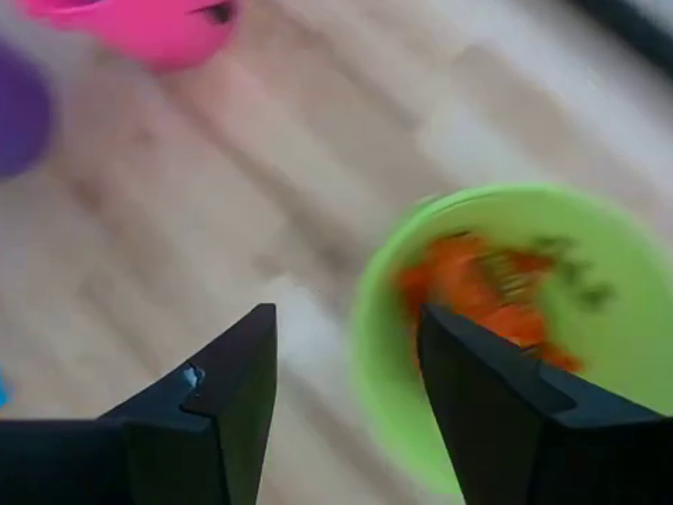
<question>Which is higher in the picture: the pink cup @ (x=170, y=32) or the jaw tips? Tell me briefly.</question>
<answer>In the picture, the pink cup @ (x=170, y=32) appears higher than the jaw tips.</answer>
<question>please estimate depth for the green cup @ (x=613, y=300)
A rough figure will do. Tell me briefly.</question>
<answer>About 24 cm.</answer>
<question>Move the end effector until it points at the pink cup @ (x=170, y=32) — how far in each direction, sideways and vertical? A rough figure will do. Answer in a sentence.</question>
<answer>Jog 11 cm to the left and 8 cm up.</answer>
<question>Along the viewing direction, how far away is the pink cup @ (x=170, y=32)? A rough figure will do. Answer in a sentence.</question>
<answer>It's 30 cm away.</answer>
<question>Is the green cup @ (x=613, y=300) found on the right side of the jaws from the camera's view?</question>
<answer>Yep</answer>
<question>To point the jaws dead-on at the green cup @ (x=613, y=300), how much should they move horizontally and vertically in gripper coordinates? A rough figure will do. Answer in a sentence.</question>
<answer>The alignment correction needed for the green cup @ (x=613, y=300) in gripper coordinates is 14 cm to the right and 5 cm down.</answer>
